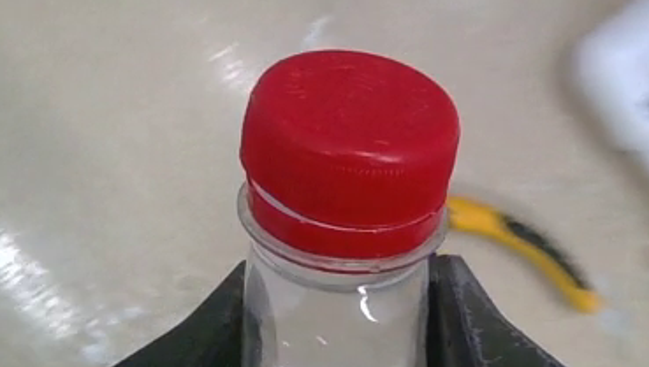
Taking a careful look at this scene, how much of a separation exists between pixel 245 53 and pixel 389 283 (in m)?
0.223

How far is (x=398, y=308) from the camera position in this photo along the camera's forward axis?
0.122 metres

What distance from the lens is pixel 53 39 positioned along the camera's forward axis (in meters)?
0.322

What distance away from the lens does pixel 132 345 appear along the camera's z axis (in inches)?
12.93

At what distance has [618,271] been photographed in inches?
13.20

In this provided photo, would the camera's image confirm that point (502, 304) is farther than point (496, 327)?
Yes

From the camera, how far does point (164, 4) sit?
0.323 m

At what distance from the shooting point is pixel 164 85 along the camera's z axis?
32.4 centimetres

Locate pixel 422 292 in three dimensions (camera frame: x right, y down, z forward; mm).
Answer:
(16, 18, 125)

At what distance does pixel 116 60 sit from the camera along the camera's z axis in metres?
0.323

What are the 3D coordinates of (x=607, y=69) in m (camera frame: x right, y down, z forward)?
(0.117, -0.047, 0.301)

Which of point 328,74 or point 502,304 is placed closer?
point 328,74

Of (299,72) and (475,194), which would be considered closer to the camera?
(299,72)

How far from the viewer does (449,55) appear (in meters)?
0.328

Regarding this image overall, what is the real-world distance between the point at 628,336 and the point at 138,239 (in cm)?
22.0

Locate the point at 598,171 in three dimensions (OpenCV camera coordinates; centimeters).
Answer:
(12.4, -0.6, 33.3)

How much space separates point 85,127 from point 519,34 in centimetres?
19.0

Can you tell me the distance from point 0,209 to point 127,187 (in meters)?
0.051

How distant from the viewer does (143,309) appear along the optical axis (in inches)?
12.91

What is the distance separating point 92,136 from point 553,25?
204 millimetres

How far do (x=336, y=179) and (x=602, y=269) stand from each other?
0.267 metres
